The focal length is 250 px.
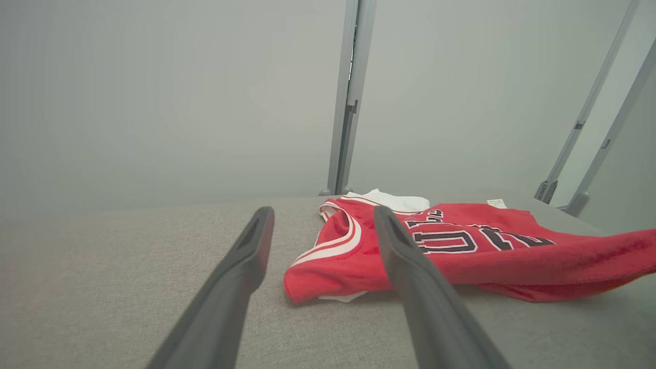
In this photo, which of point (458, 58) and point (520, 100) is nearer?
point (458, 58)

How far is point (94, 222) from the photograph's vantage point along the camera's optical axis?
1.055ft

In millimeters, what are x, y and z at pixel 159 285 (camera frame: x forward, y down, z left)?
(232, 103, 158)

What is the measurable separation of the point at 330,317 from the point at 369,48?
0.61 m

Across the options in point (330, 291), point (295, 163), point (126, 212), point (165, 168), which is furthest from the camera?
point (295, 163)

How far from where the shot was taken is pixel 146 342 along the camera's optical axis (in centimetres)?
18.3

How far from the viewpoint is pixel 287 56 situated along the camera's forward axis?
568 mm

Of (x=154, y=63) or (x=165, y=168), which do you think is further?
(x=165, y=168)

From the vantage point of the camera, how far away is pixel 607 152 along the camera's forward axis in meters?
0.84

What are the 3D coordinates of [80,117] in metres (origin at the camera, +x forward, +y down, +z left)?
(0.480, -0.117, 0.492)

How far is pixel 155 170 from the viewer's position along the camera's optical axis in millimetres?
574

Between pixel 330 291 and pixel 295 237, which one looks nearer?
pixel 330 291

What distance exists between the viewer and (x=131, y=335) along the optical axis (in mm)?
186

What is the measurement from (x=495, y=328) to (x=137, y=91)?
0.68 metres

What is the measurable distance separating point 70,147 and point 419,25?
84.4cm

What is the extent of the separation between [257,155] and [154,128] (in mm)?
229

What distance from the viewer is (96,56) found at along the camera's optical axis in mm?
450

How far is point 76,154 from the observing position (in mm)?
503

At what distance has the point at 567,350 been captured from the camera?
0.689ft

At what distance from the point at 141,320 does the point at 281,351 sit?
0.12 m

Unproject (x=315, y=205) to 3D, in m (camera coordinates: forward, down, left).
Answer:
(0.405, 0.047, 0.017)

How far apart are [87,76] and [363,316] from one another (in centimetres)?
62.8

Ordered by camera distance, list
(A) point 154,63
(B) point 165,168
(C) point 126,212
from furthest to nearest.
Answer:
(B) point 165,168 > (A) point 154,63 > (C) point 126,212
